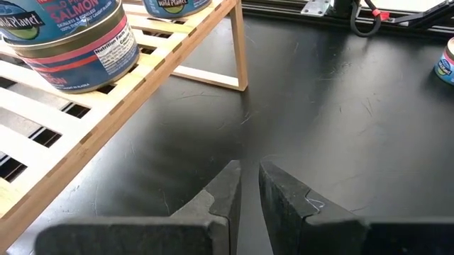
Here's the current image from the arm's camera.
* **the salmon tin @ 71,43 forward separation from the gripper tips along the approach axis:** 6.4 centimetres.
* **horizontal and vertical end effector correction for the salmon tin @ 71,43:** 11.4 centimetres left; 5.8 centimetres up.
